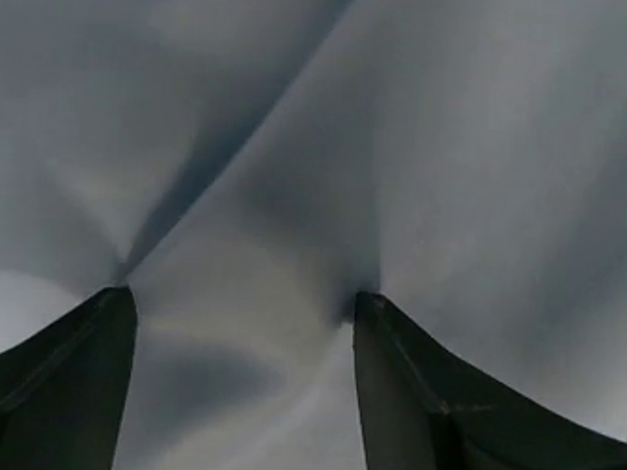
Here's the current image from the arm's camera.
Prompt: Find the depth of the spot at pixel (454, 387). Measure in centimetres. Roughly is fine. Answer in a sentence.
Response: Relative to the camera, the spot at pixel (454, 387) sits at a depth of 9 centimetres.

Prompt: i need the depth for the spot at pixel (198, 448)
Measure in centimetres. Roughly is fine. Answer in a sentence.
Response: The spot at pixel (198, 448) is at a depth of 16 centimetres.

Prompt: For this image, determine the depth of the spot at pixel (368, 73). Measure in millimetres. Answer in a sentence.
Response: From the viewpoint of this photo, the spot at pixel (368, 73) is 124 millimetres away.

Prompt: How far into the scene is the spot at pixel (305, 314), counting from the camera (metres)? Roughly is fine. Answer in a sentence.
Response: The range from the camera to the spot at pixel (305, 314) is 0.15 metres.

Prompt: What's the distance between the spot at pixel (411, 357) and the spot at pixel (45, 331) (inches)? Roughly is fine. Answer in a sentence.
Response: The spot at pixel (45, 331) lies at a distance from the spot at pixel (411, 357) of about 2 inches.

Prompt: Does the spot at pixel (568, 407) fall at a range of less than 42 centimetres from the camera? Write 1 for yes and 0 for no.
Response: 1

